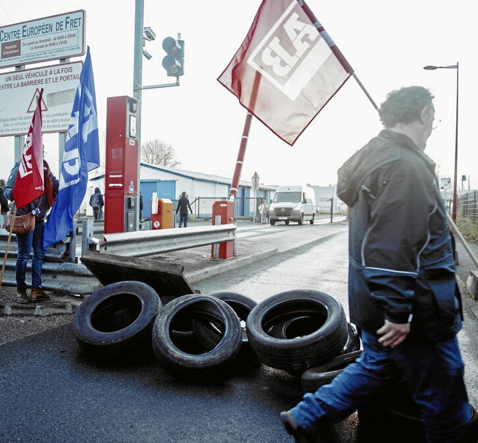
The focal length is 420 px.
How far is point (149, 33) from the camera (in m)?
9.875
